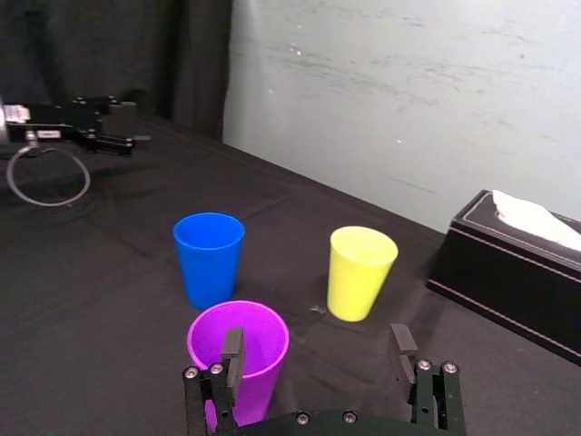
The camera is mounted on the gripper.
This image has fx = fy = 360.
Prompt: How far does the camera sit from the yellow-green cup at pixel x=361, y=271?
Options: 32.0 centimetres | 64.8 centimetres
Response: 32.0 centimetres

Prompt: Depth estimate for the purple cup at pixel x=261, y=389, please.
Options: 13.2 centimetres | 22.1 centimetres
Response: 22.1 centimetres

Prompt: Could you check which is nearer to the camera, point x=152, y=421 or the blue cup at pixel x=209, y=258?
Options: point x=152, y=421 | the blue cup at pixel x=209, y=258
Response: point x=152, y=421

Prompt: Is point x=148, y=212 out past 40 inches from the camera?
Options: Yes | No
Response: No

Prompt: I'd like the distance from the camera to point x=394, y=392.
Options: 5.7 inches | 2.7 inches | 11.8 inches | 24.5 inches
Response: 11.8 inches

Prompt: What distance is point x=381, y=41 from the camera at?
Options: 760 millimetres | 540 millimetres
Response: 760 millimetres

